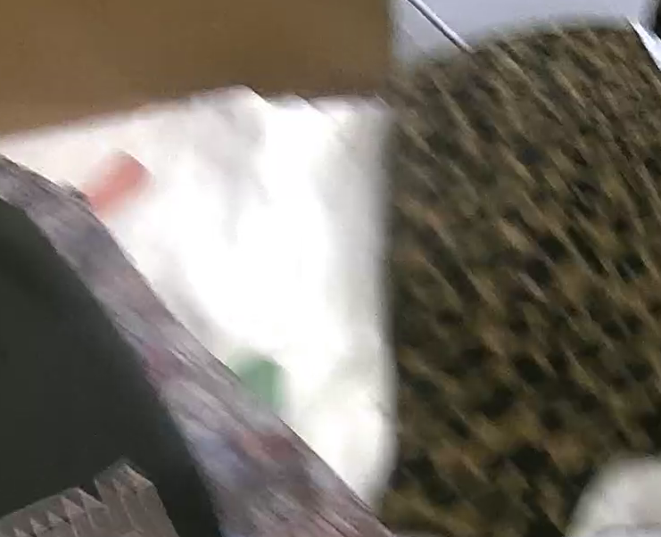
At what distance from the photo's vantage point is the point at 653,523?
0.281 meters

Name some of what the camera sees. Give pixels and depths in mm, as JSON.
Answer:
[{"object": "white sheet", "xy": [241, 214], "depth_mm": 441}, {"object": "bear-print cloth", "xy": [303, 508], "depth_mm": 291}, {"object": "cardboard box", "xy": [62, 9], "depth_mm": 534}, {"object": "leopard-print garment", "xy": [562, 330], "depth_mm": 303}]

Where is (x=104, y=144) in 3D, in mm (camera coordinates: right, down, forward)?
(-188, -110, 523)

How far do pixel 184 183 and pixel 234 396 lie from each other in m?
0.199

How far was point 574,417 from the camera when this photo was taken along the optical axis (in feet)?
0.937

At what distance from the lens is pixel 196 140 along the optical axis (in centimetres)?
50.5

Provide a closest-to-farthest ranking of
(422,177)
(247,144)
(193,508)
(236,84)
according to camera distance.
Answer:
(193,508) < (422,177) < (247,144) < (236,84)

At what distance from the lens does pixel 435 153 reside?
0.361 meters

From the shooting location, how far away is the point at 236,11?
51.0cm

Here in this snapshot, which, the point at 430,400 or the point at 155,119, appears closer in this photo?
the point at 430,400

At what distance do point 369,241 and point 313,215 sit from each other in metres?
0.048

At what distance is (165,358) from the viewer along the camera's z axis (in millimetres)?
353

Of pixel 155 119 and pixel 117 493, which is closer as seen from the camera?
pixel 117 493

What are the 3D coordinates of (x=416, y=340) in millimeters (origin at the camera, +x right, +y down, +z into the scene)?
(44, 36, 328)

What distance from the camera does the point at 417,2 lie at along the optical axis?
472mm

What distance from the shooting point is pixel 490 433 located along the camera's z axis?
296 millimetres

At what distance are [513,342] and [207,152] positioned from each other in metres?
0.289

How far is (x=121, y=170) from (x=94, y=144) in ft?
0.182
